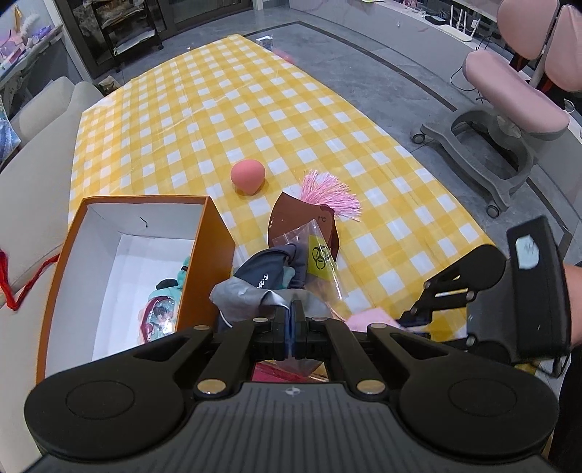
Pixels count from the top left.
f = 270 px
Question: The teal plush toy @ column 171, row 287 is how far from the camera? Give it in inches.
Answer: 12.6 inches

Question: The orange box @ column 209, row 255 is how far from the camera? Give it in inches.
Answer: 11.4 inches

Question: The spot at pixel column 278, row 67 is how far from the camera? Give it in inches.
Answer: 23.1 inches

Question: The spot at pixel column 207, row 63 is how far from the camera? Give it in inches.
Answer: 24.9 inches

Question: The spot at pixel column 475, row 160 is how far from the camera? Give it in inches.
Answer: 32.0 inches

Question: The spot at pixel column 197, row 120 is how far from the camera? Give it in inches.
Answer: 20.1 inches

